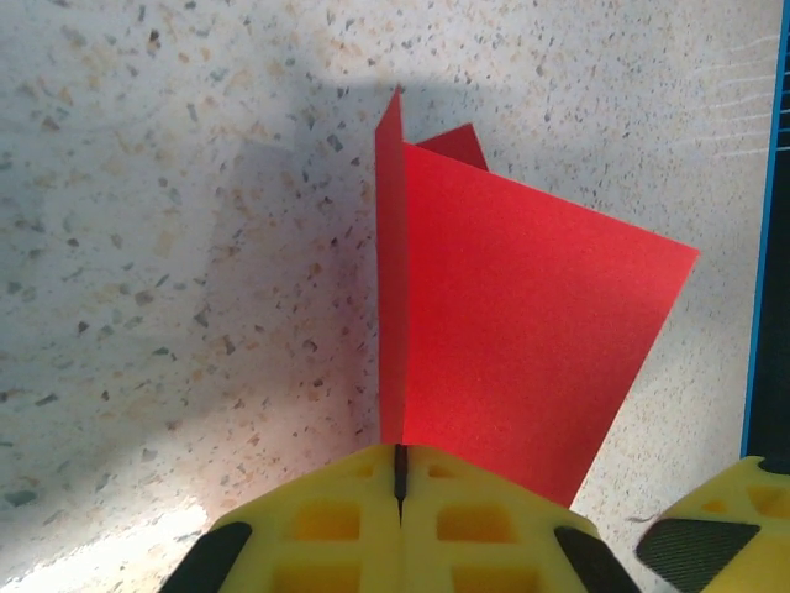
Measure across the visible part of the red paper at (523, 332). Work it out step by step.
Real size ~ 6.7 cm
Edge pixels: (379, 258), (629, 387)
Size in the image = sqrt((629 - 379)**2 + (387 - 258)**2) = 281 px
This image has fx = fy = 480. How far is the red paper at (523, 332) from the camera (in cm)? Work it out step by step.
Depth = focal length * real size / size in the image = 480 * 6.7 / 281 = 11.4 cm
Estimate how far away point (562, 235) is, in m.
0.106
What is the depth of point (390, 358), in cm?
12.1
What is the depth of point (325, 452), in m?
0.131
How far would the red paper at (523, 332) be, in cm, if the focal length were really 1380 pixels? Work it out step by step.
Depth = focal length * real size / size in the image = 1380 * 6.7 / 281 = 32.9 cm
